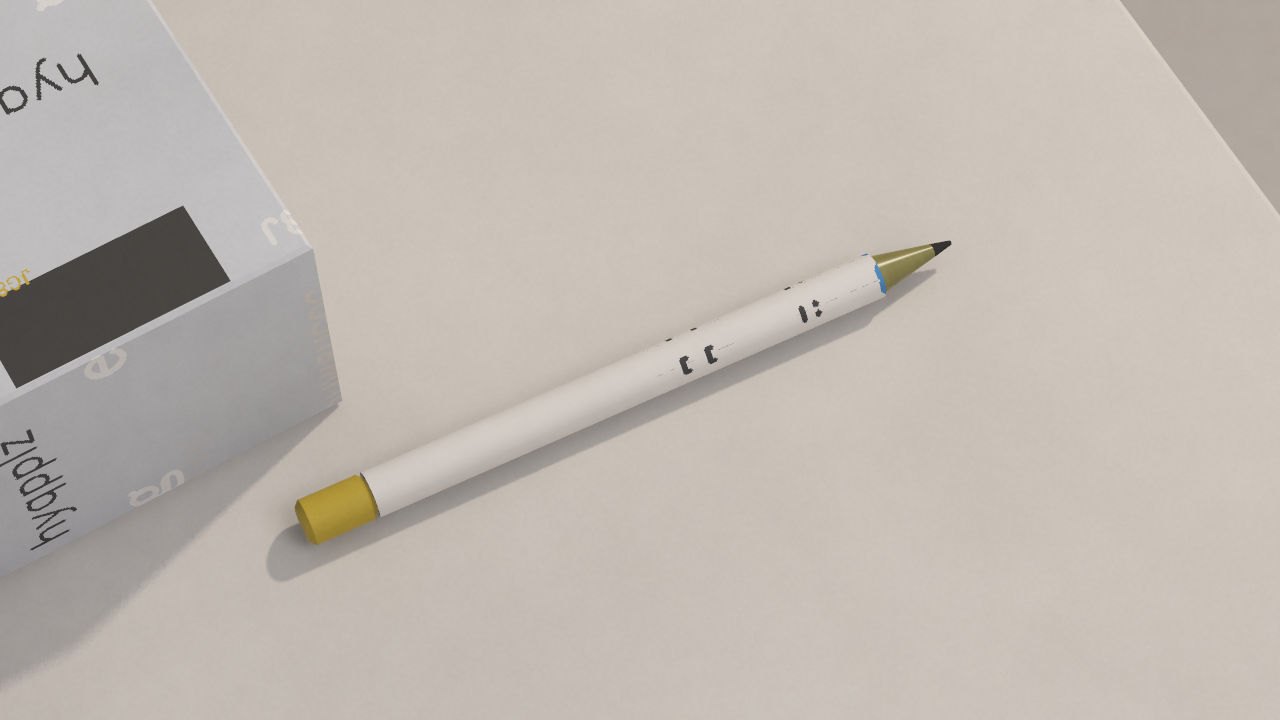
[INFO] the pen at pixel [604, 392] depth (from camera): 514 millimeters
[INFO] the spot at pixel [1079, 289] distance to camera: 535 millimeters
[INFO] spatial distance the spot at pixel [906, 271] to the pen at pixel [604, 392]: 62 millimeters
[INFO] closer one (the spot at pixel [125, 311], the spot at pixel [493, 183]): the spot at pixel [125, 311]
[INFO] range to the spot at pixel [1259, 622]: 501 millimeters
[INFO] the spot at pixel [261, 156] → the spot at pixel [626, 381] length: 89 millimeters
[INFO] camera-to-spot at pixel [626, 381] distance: 515 millimeters
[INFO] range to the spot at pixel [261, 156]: 550 millimeters
